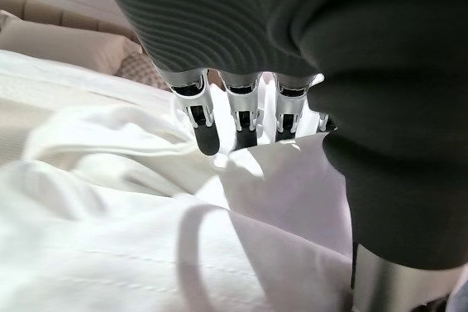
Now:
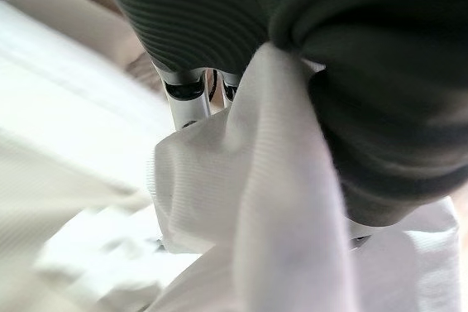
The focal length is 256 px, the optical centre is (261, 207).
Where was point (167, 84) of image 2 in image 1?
on the gripper
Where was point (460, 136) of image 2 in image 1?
on the gripper
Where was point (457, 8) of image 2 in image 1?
on the gripper
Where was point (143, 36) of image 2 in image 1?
on the gripper
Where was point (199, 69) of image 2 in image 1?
on the gripper
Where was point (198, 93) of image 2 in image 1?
on the gripper
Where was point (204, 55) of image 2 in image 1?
on the gripper
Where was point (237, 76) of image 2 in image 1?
on the gripper
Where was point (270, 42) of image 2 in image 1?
on the gripper
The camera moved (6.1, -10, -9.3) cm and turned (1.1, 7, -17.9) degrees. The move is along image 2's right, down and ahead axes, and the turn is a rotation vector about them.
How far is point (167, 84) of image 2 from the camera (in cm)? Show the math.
Match in image 1: it moves with the camera, so can't triangulate
Depth ~ 10.1 cm
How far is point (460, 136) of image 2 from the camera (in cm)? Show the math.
Match in image 1: it moves with the camera, so can't triangulate
Depth ~ 4.8 cm
